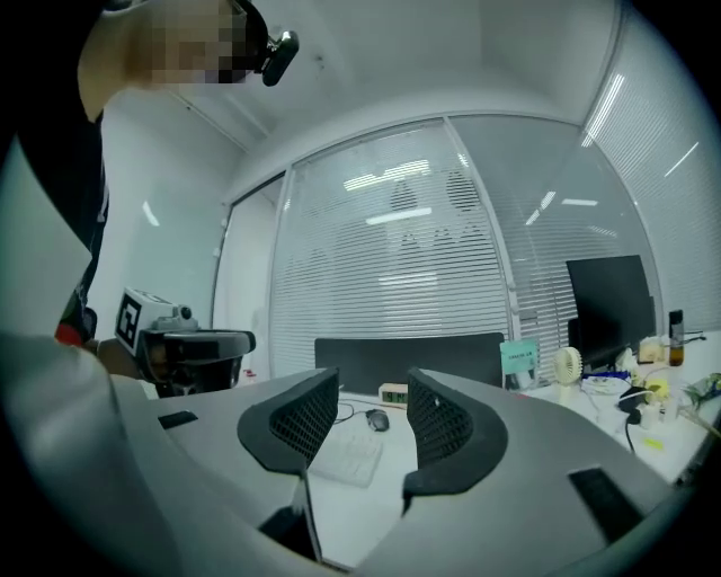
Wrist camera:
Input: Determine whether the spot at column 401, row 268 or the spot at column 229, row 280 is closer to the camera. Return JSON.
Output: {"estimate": "spot at column 401, row 268"}
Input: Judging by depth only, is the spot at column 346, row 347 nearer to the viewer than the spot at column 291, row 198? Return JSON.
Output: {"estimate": true}
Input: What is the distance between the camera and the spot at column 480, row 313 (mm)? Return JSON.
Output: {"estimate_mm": 609}
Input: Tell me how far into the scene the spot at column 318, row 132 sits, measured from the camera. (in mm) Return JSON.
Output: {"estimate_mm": 1222}
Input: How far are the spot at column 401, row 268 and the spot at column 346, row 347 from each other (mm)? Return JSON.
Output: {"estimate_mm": 430}
